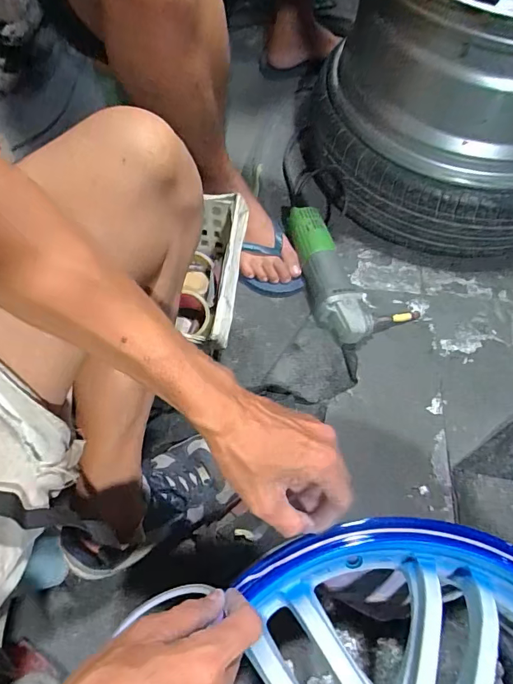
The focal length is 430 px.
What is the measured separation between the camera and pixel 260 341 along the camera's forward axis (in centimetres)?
69.0

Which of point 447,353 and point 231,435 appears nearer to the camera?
point 231,435

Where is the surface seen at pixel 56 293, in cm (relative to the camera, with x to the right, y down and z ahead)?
(-11.8, -2.9, 25.6)

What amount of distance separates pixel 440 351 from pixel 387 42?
1.428 feet

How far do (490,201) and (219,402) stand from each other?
0.57 m

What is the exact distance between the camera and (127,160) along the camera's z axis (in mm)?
302

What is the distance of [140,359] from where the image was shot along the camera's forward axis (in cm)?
28.0

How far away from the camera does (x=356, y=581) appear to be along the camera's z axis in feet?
1.50

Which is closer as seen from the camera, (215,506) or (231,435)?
(231,435)

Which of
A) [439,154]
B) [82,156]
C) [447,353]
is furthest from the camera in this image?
[447,353]

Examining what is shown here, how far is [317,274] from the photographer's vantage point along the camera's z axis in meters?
0.68

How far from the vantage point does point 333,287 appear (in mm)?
662

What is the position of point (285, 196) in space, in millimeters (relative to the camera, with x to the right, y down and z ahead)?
(56, -278, 829)

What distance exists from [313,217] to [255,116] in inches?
15.37

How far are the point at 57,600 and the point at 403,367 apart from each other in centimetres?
56.2

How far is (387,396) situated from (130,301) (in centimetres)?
48.1

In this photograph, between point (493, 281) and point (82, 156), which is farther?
point (493, 281)

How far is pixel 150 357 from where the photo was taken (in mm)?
281

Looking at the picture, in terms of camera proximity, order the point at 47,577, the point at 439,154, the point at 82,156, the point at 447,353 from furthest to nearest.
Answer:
the point at 447,353, the point at 439,154, the point at 47,577, the point at 82,156

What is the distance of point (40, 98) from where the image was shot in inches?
41.36

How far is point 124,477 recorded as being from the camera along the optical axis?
1.500 ft

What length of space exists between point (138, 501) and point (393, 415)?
379mm

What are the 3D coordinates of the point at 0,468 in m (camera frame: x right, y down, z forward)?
(-0.186, 0.092, 0.316)
